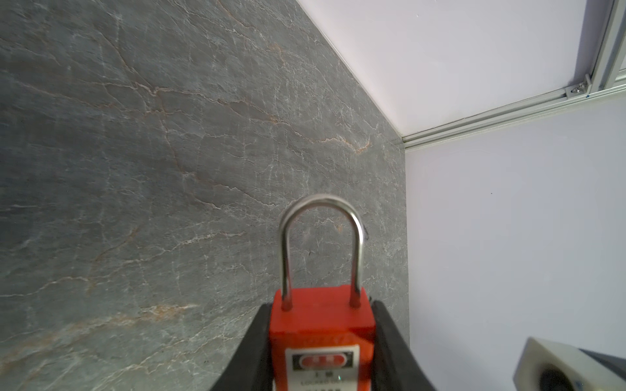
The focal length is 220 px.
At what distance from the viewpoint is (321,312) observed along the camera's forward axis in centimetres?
8.0

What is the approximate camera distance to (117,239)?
0.498ft

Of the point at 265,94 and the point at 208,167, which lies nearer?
the point at 208,167

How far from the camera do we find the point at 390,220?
51.1 centimetres

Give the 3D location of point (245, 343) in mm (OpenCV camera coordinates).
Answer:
(-23, 45, 71)

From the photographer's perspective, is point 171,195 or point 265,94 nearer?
point 171,195

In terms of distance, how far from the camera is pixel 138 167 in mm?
166

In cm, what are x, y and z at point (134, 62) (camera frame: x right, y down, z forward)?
(-14.3, -9.5, 17.2)

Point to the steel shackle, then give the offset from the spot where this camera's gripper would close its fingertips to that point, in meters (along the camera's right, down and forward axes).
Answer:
(320, 237), offset (0.005, 0.009, 0.219)

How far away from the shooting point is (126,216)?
15.7 centimetres

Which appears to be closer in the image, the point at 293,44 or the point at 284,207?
the point at 284,207

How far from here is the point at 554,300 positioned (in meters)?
0.431

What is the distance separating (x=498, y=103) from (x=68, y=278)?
77.3 centimetres

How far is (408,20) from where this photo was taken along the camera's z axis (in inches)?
15.38

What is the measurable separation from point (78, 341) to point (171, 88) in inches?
7.00

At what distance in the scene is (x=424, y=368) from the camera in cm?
51.4

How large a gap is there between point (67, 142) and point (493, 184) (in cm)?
71.4

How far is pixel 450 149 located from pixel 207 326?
0.671 metres
